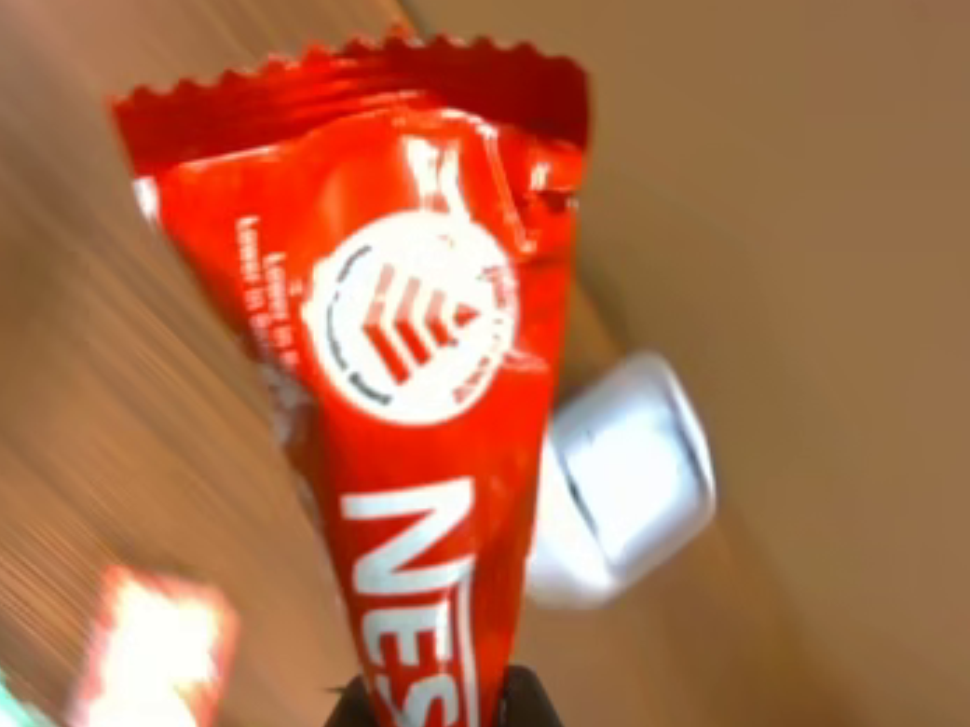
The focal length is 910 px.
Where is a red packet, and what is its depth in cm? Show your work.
Pixel: (163, 630)
Edge pixels: (87, 653), (219, 689)
Size in pixels = √((219 − 87)² + (689 − 653)²) = 137 px
True size ≈ 6.8 cm
Distance = focal length × true size / size in pixels = 910 × 6.8 / 137 = 45.2 cm
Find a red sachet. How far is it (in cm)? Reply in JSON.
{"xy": [356, 174], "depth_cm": 6.5}
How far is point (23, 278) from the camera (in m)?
0.42
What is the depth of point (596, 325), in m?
0.63
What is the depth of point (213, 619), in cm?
46.2
